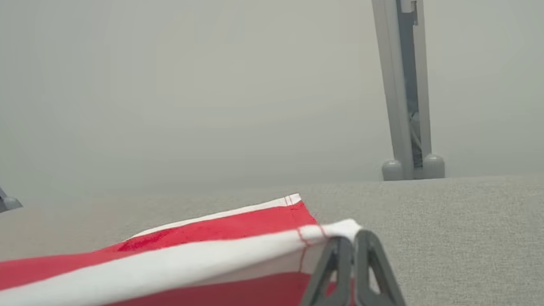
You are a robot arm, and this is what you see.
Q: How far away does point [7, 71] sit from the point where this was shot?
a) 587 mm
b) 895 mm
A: b) 895 mm
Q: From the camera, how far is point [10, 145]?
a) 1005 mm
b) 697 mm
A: a) 1005 mm
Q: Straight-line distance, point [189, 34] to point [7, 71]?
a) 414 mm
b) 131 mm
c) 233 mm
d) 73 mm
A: a) 414 mm
